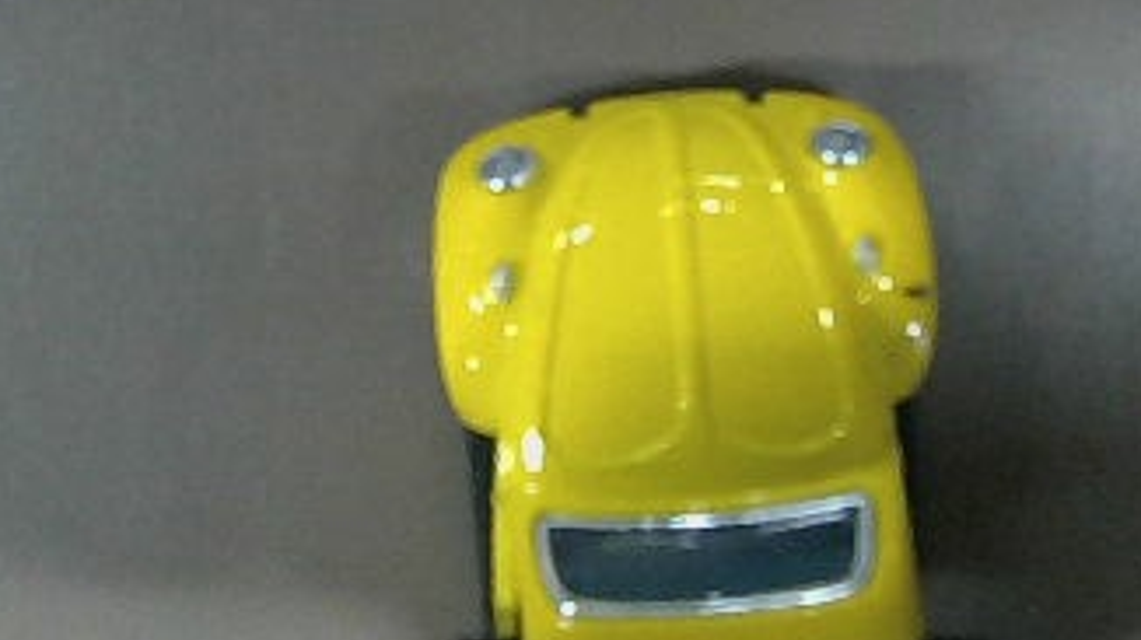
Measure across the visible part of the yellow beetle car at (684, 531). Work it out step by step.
Physical size ≈ 3.9 cm
Edges: (492, 533), (909, 530)
Size in pixels = √((909 - 492)² + (533 - 530)²) = 417 px
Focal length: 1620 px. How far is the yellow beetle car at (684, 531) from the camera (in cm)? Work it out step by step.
Distance from the camera = focal length × physical size / size in pixels = 1620 × 3.9 / 417 = 15.2 cm
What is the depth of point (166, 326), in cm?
17.6
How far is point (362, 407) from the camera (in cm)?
17.7
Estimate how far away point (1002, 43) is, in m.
0.171
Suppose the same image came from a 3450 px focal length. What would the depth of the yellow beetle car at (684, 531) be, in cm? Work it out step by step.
Distance from the camera = focal length × physical size / size in pixels = 3450 × 3.9 / 417 = 32.3 cm
